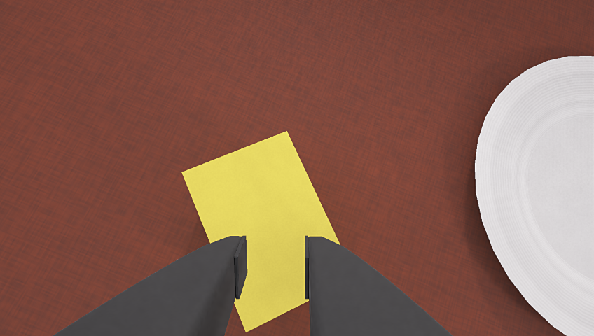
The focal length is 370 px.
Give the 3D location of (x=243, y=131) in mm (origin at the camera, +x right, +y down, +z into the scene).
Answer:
(-41, -28, 288)

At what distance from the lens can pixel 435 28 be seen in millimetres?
333

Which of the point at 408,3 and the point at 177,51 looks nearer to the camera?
the point at 177,51

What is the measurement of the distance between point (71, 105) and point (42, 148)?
0.037 metres

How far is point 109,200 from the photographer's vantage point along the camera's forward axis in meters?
0.263

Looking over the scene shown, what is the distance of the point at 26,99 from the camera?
274mm

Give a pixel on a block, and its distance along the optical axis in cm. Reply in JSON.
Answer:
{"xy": [270, 219], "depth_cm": 18.3}

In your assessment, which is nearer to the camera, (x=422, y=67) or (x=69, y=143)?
(x=69, y=143)

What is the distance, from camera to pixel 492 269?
28.4 cm

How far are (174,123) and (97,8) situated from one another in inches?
4.63

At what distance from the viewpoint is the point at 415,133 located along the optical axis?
0.305 metres

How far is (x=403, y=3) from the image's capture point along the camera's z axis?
0.336 metres

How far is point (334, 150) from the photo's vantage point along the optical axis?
293mm

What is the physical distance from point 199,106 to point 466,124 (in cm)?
22.0

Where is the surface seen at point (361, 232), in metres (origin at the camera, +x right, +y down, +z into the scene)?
(0.049, 0.048, 0.279)

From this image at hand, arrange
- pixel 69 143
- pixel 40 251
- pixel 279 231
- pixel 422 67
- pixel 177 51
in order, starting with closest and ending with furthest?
pixel 279 231 → pixel 40 251 → pixel 69 143 → pixel 177 51 → pixel 422 67

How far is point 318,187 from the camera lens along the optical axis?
0.284 metres

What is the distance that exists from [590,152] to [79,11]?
0.438 metres
